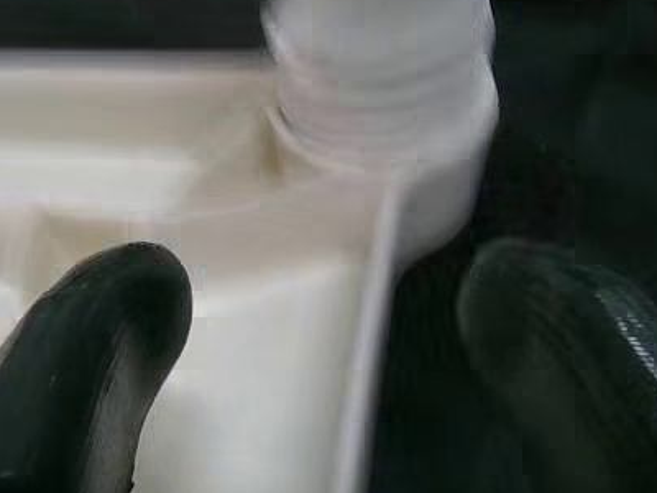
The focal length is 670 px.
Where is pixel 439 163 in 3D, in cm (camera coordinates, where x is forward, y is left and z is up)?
(16.0, -2.6, 2.0)

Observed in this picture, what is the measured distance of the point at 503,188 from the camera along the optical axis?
17.7 cm

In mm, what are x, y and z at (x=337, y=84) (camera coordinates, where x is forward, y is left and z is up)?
(154, -2, 37)

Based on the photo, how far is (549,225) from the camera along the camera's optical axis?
0.17m

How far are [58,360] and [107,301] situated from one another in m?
0.01

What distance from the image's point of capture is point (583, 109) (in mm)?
194

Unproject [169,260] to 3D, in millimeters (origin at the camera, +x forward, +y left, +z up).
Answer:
(92, 22, -2)

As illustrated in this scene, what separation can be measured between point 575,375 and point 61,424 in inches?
2.08

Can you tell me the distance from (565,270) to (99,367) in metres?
0.05

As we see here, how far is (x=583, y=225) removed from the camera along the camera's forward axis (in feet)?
0.55

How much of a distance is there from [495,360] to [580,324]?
0.02 meters

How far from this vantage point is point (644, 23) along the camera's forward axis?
21.6 centimetres

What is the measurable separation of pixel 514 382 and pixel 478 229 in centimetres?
8.6

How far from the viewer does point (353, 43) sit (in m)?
0.15

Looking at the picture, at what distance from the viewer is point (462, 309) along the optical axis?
9.9 centimetres

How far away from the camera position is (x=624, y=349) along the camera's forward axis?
0.07m

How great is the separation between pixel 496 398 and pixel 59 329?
0.185ft

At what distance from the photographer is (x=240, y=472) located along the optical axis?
0.12m
